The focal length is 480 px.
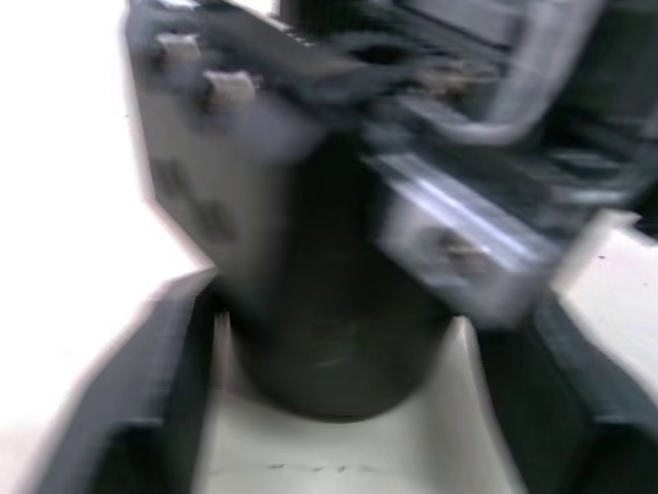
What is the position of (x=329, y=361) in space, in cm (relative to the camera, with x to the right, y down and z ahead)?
(0.0, 1.7, 7.3)

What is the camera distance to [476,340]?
8.1 cm

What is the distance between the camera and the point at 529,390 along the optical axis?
0.068m

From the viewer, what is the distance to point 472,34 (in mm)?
67

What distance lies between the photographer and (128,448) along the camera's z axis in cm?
5.5

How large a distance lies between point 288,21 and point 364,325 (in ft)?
0.153

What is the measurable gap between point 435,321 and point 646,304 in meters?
0.068

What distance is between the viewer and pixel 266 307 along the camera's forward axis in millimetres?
68

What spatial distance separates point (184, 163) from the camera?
0.065 m

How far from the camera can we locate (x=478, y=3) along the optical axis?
2.59 inches

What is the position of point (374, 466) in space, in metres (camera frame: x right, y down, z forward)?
(0.008, 0.038, 0.083)

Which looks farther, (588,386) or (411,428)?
(411,428)

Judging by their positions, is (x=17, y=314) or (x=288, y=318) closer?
(x=288, y=318)

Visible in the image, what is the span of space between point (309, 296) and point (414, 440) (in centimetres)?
4.1

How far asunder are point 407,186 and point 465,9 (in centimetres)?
3.2

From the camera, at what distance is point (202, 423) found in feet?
0.230

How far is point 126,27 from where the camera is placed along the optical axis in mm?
69

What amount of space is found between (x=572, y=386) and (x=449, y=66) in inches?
1.71

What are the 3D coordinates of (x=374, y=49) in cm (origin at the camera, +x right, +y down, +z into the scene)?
(0.6, -2.6, 6.3)

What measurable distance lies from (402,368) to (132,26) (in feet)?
0.218
